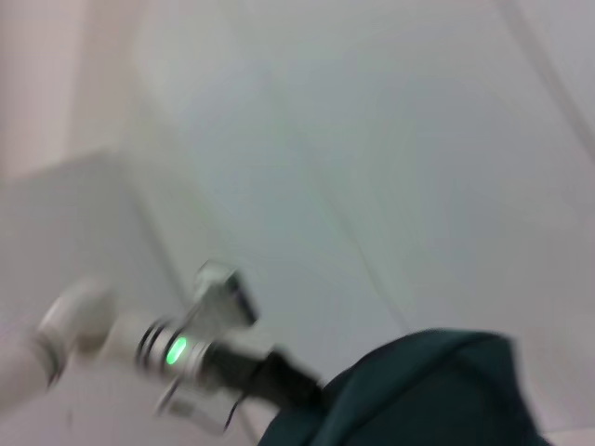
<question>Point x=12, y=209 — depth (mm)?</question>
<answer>1541 mm</answer>
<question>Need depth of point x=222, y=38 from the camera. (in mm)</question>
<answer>999 mm</answer>
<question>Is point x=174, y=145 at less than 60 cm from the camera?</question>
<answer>no</answer>
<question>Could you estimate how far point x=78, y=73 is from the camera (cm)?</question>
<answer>175.2 cm</answer>
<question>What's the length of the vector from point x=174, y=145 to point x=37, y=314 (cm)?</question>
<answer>58.2 cm</answer>
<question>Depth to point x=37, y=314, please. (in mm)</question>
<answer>1475 mm</answer>
